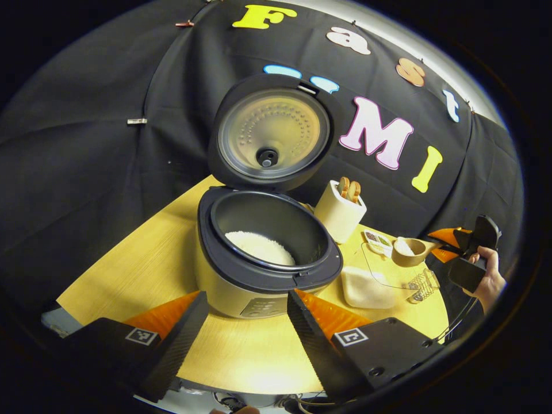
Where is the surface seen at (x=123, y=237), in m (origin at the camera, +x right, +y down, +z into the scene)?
(-0.794, 0.181, 0.710)

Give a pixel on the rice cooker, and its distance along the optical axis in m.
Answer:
[268, 270], 0.212 m

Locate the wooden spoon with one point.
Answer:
[409,251]

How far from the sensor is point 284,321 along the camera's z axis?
28.7cm

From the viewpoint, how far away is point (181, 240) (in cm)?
38.9

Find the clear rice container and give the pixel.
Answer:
[365, 287]

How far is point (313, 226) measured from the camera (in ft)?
1.16

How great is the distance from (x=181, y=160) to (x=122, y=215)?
446 mm

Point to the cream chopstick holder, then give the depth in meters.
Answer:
(338, 214), 0.548 meters

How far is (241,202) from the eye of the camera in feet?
1.15

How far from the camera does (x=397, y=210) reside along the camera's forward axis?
837mm

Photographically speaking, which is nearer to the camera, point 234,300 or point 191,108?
point 234,300

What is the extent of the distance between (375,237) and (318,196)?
0.34 meters

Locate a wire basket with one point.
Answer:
(423,284)

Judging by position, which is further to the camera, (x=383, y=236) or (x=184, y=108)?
(x=383, y=236)

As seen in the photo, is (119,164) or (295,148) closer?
(295,148)

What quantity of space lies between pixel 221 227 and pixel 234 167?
134 mm

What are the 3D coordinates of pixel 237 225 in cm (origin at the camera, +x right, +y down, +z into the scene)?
(-8.1, 4.5, 37.9)

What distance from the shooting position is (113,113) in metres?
0.41

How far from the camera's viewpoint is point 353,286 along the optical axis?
1.331 ft

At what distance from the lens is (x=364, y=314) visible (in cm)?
33.9

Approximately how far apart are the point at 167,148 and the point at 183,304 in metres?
0.84
